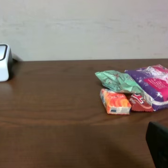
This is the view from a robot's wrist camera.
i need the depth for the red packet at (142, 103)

13.4 inches

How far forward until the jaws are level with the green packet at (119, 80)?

10.5 inches

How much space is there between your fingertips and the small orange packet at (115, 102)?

10.6 inches

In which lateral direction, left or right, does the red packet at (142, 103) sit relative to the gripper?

Right

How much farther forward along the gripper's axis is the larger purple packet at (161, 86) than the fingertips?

9.3 inches

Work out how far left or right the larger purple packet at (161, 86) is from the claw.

Right by 8.4 inches

